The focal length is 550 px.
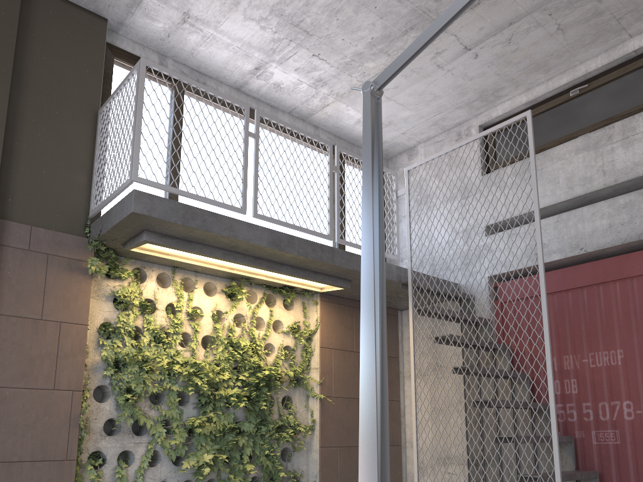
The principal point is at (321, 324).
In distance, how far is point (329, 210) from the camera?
16.0 ft

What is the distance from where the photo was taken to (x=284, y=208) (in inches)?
232

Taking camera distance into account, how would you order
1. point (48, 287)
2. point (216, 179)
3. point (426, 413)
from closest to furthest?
point (48, 287), point (216, 179), point (426, 413)

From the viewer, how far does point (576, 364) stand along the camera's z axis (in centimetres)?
506

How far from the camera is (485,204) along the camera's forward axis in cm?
591

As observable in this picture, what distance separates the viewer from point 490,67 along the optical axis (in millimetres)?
5343

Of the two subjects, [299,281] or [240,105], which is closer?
[240,105]

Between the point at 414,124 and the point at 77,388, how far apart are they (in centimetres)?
458

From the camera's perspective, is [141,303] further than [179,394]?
No

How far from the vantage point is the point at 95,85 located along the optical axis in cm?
456

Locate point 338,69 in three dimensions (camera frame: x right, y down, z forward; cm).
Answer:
(16, -248, 538)

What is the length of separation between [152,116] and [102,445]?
2.94m

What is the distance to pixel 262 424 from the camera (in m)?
5.20

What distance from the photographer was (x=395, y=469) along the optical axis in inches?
241

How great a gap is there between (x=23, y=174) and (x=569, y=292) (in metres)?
4.76

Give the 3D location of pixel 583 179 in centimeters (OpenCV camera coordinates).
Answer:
(243, -134, 511)

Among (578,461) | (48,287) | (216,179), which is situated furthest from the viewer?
(216,179)

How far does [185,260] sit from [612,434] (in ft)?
13.0

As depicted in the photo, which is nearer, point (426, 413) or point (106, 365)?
point (106, 365)

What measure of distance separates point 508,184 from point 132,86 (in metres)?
3.75

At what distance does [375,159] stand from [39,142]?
3508mm

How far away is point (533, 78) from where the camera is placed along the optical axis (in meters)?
5.51

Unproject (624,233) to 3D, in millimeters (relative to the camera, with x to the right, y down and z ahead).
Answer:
(2626, -782, 4773)
